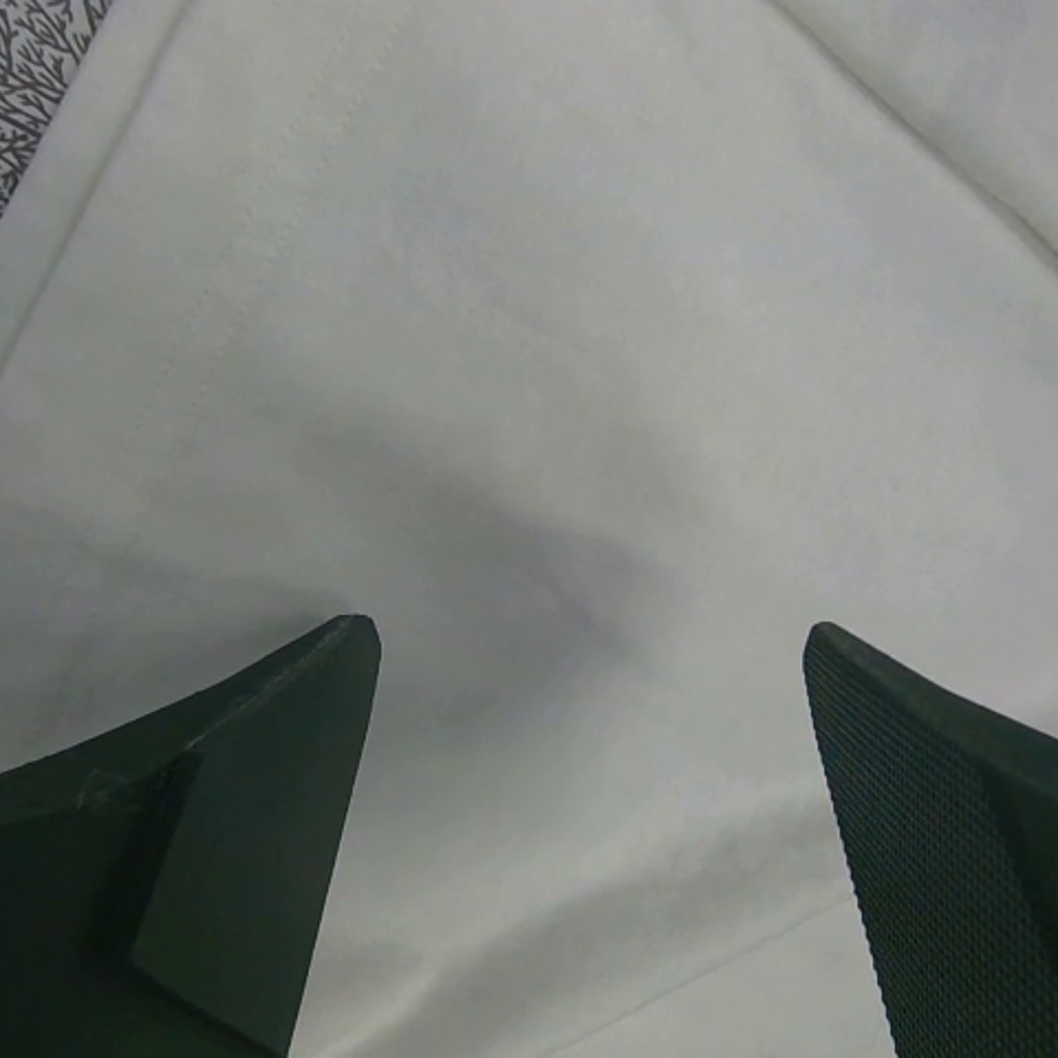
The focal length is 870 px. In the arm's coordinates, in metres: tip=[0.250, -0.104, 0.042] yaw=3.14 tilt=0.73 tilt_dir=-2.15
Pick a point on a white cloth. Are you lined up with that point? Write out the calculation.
White cloth: pixel (552, 336)
Going straight down, the gripper lands at: (525, 593)
Offset right in the image ≈ 0.005 m
Offset up in the image ≈ 0.050 m
Image right, in the arm's axes = (cos(yaw), sin(yaw)) = (cos(3.14), sin(3.14)) = (-1.000, 0.002)
Image up, in the arm's axes = (-sin(yaw), cos(yaw)) = (-0.002, -1.000)
Move = offset right * image right + offset up * image up = 0.005 * (-1.000, 0.002) + 0.050 * (-0.002, -1.000) = (-0.005, -0.050) m
Target = tip + move = (0.250, -0.104) + (-0.005, -0.050) = (0.245, -0.154) m
Distance to move = sqrt((-0.005)^2 + (-0.050)^2) = 0.050 m
Lined up (within 0.02 m)? 0.050 >= 0.02, so no
